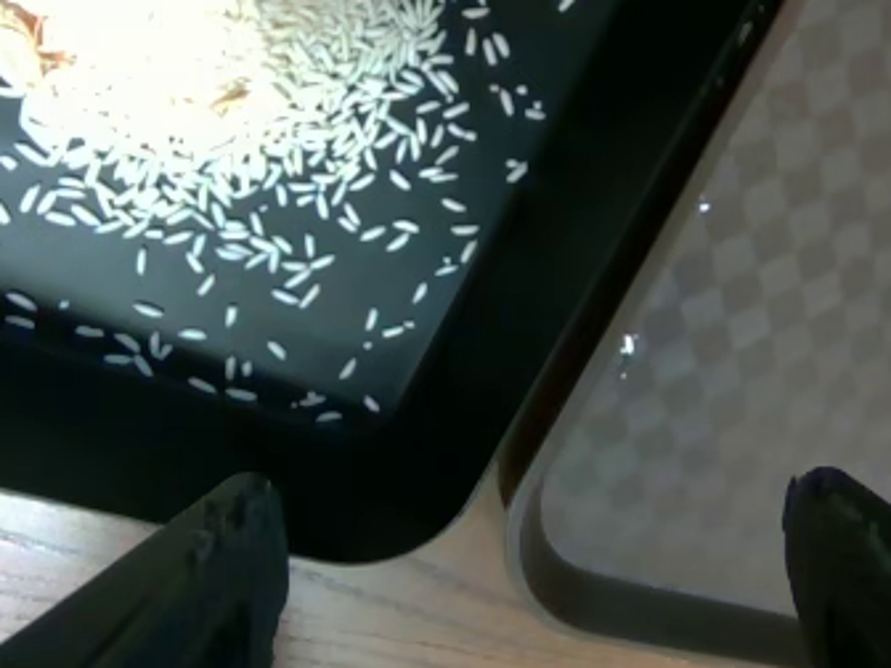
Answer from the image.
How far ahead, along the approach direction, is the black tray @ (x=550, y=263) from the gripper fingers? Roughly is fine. The black tray @ (x=550, y=263) is 4 inches ahead.
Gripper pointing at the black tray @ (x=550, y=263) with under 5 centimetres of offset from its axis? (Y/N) Y
